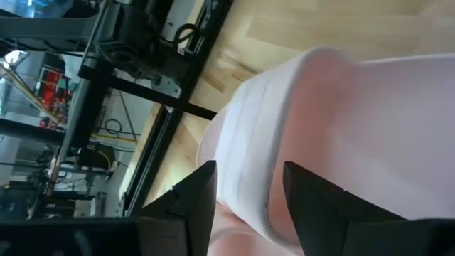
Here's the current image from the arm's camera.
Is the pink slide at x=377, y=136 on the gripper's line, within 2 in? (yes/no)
No

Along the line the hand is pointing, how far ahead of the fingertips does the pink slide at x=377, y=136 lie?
4.7 cm

